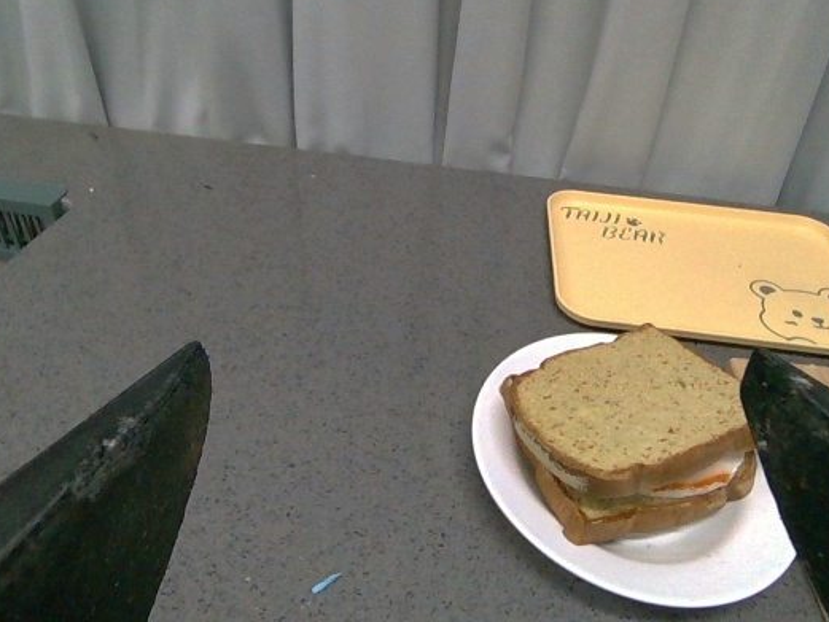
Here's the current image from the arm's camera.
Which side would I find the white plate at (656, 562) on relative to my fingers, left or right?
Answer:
Right
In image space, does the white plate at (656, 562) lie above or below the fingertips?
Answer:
Below
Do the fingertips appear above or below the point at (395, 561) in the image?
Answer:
Above
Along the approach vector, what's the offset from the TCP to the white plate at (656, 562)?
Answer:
13.5 cm
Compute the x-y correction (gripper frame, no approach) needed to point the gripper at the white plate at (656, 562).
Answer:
Right: 12.4 cm, down: 25.6 cm
